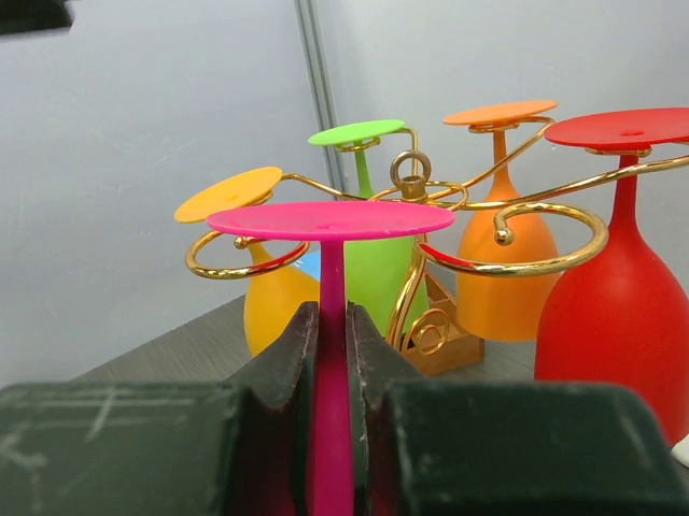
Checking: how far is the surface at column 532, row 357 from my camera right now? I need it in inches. approx. 21.6 inches
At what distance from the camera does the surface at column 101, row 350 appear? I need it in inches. approx. 29.9 inches
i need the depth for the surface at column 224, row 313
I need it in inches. approx. 31.2 inches
